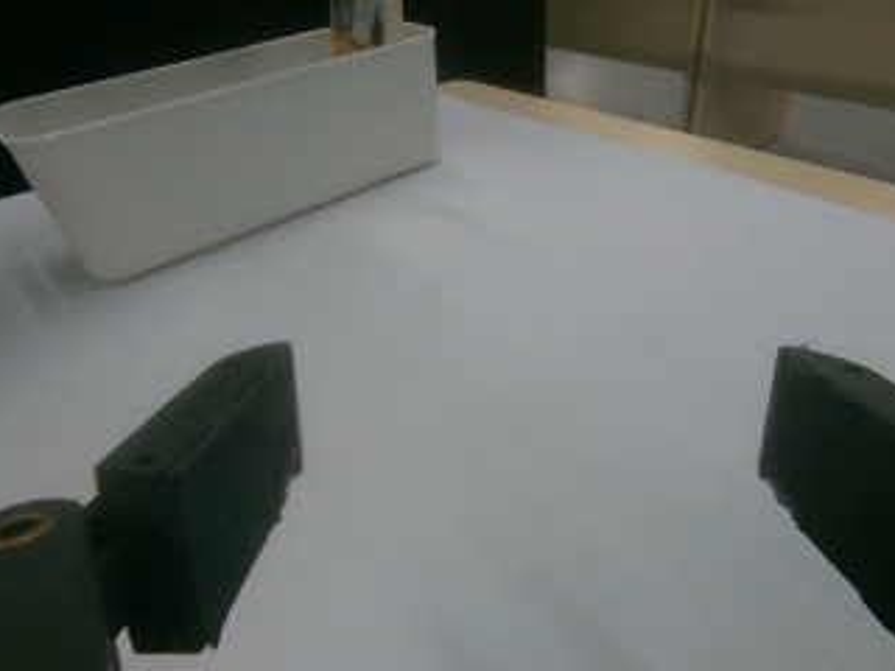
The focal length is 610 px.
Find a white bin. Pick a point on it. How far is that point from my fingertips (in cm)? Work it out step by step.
Where the fingertips would meet: pixel (522, 370), depth ≈ 11.2 cm
White bin: pixel (172, 155), depth ≈ 35.3 cm
Ahead = object depth − fingertip depth = 35.3 − 11.2 = 24.1 cm
Right of the fingertips ≈ -18.5 cm
Down from the fingertips ≈ -11.2 cm
Straight-line distance = √(ahead² + right² + down²) = √(24.1² + (-18.5)² + (-11.2)²) = 32.4 cm
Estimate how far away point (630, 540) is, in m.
0.21
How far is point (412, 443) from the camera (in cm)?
25.3
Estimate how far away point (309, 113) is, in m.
0.39
